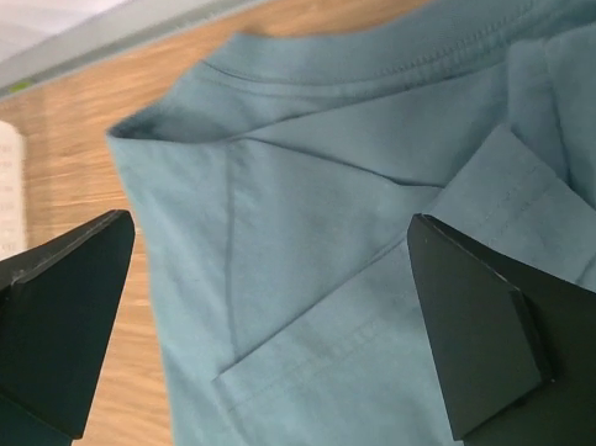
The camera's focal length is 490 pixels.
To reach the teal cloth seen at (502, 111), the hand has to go right.
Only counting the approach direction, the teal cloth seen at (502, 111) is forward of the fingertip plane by 0.040 m.
